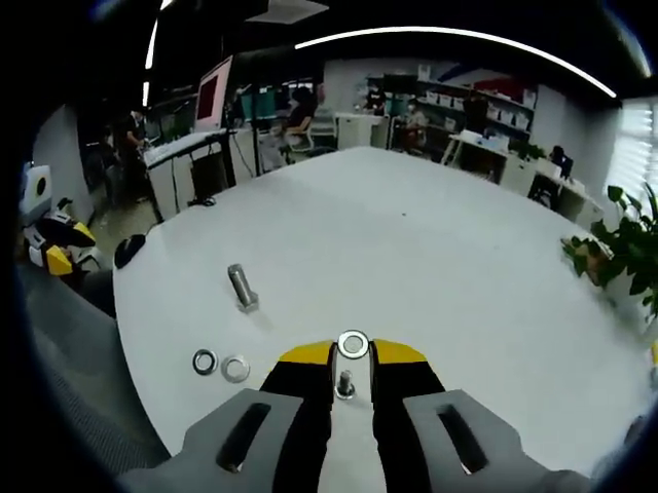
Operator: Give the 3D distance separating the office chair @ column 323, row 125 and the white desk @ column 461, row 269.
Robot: ~388.5 centimeters
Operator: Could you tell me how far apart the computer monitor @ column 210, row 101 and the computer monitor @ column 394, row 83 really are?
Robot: ~426.0 centimeters
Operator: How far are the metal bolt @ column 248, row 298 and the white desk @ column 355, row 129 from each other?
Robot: ~377.6 centimeters
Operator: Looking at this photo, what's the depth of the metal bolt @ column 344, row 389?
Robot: ~17.6 centimeters
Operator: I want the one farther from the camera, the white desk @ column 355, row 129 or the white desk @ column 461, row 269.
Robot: the white desk @ column 355, row 129
